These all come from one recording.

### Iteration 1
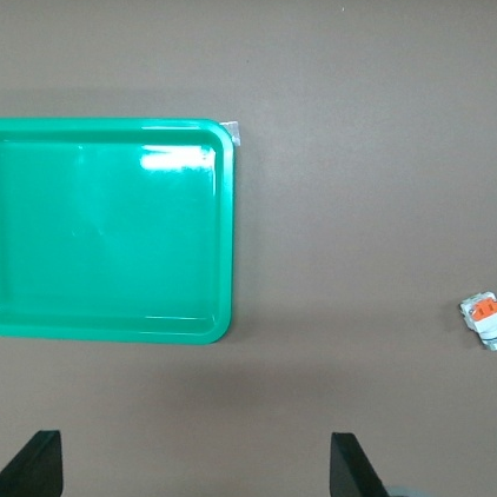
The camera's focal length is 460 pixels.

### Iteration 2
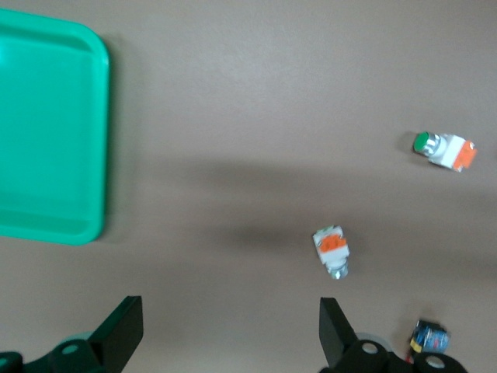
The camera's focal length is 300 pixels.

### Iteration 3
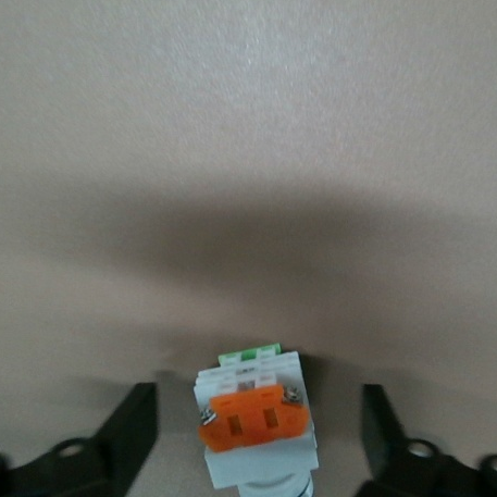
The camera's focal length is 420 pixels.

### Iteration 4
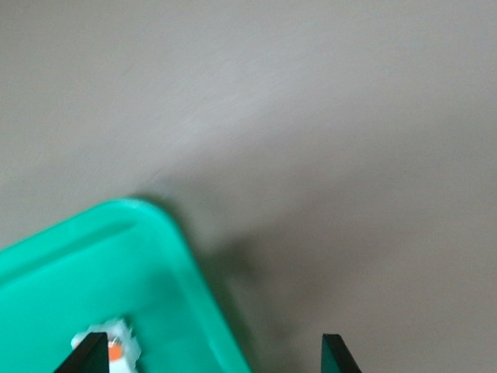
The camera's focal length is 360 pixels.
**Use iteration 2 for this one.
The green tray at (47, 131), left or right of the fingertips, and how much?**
left 24.7 centimeters

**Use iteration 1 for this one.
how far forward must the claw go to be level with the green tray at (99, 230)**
41.2 centimeters

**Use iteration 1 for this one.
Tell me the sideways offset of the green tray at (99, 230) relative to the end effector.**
left 14.8 centimeters

